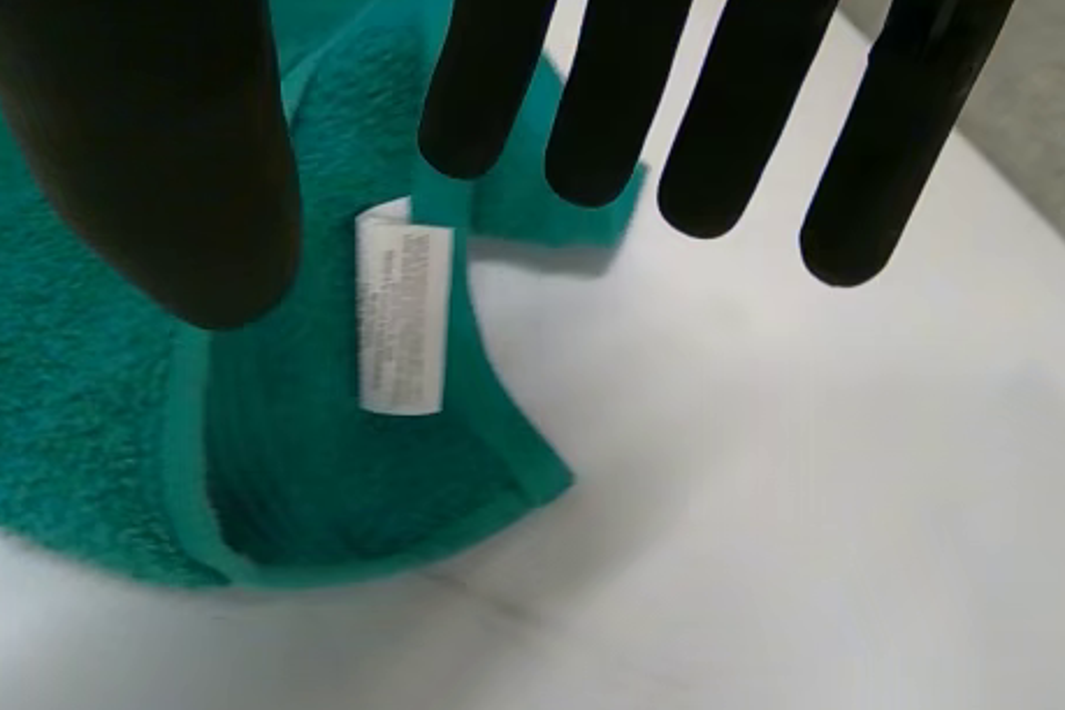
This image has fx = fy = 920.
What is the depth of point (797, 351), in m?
0.333
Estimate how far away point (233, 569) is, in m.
0.170
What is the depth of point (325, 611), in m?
0.196
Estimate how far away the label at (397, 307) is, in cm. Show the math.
Actual size ≈ 2.1 cm
Edges: (358, 307), (446, 307)
Apparent size = 446 - 358 = 88 px
Depth = focal length × actual size / apparent size = 920 × 2.1 / 88 = 22.0 cm
